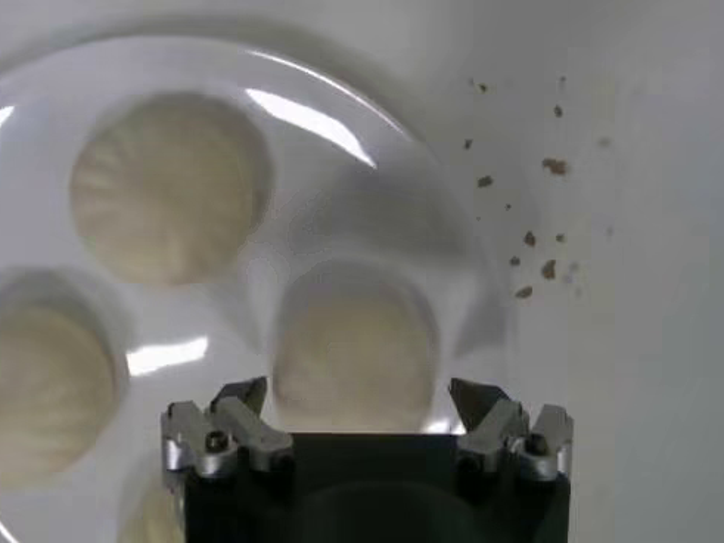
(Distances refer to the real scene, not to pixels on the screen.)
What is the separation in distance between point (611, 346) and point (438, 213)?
0.424 feet

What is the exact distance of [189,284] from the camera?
23.4cm

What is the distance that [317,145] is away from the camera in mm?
232

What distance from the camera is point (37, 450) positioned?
0.668 feet

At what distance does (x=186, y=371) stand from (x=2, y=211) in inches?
4.41

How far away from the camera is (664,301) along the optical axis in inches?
11.08

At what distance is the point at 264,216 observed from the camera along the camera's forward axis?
0.775ft

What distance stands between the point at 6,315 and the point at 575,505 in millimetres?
314

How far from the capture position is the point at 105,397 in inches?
8.68

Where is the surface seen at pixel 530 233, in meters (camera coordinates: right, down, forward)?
(0.091, -0.020, 0.266)

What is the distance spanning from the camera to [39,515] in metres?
0.227

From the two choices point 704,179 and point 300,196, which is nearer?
point 300,196

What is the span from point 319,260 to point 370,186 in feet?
0.146

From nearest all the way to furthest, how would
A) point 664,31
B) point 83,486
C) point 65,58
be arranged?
point 65,58
point 83,486
point 664,31

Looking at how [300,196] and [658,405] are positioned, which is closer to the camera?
[300,196]

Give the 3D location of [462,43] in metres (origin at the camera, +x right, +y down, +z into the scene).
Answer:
(0.052, -0.119, 0.256)

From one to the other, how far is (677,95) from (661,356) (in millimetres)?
147

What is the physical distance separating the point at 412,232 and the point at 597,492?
0.185 m

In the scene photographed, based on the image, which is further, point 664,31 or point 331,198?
point 664,31

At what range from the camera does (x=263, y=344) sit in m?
0.242

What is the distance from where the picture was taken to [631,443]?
0.925 ft

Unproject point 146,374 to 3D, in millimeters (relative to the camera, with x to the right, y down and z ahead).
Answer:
(-107, 51, 233)

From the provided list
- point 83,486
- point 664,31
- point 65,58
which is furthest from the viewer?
point 664,31
